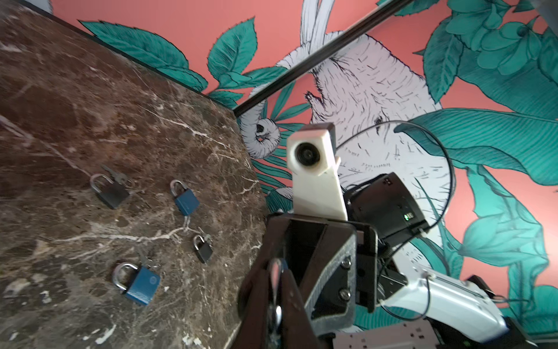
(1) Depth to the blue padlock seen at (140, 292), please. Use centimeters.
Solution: about 27.0 centimeters
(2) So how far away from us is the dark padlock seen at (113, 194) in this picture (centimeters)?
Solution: about 29.2 centimeters
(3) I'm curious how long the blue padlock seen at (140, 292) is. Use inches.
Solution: about 2.4 inches
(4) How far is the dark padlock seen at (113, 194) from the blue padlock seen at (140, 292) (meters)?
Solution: about 0.137 meters
